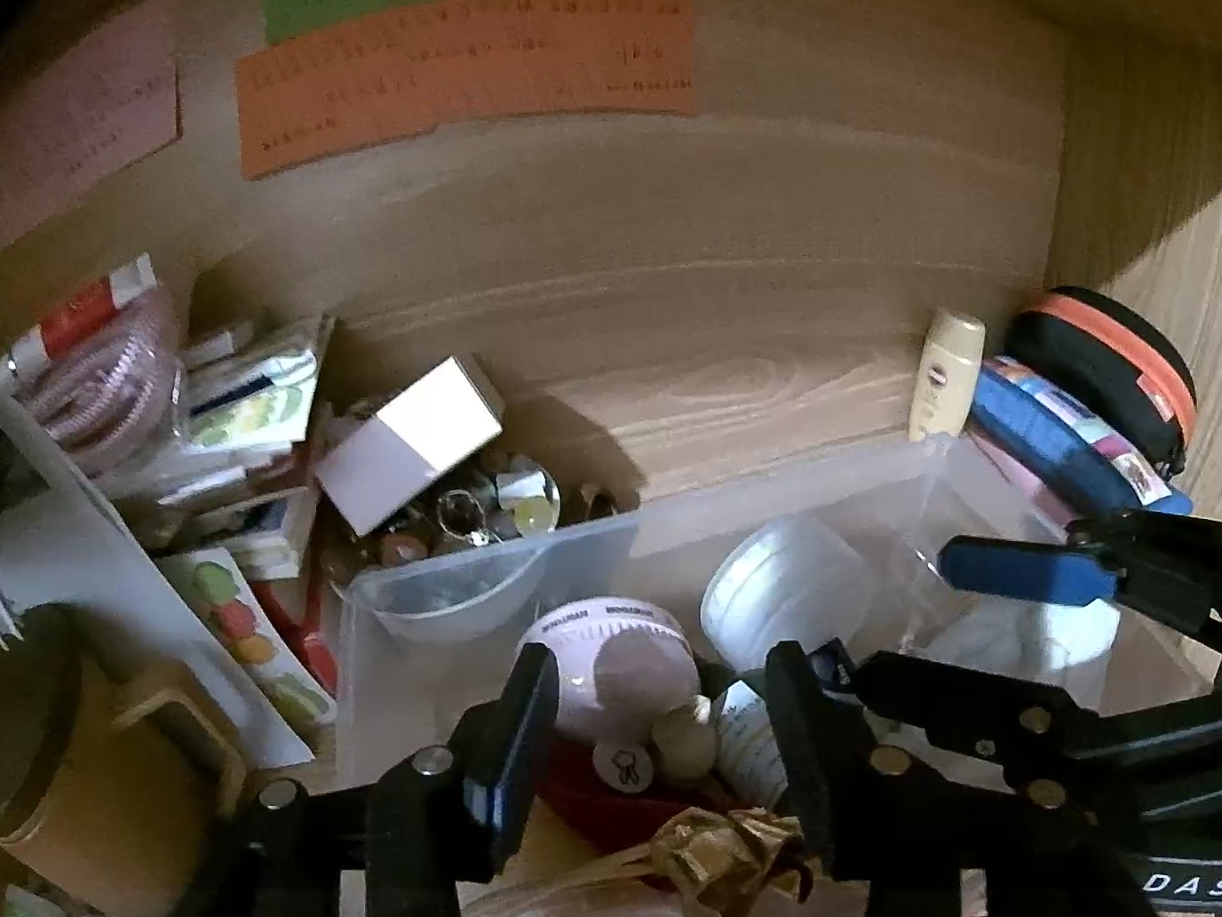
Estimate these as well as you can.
Suppose you skip the cream lotion bottle located at (949,376) except when it is farther from the camera than the pink round fan. Do you skip the cream lotion bottle located at (949,376)?
No
Which vertical edge of the picture, left or right, is nearest to the black-and-orange case located at (1109,362)?
Right
Moving the pink round fan and the cream lotion bottle located at (949,376) only sideways so that one eclipses the other as seen from the camera, which does the eclipsing, the pink round fan or the cream lotion bottle located at (949,376)?
The pink round fan
To move the black-and-orange case located at (1109,362) toward the middle of the image, do I slide it left or right?
Left
To push the white round jar toward the dark red pouch, which side of the white round jar does my hand go on, right or left, from the camera's view?
Right
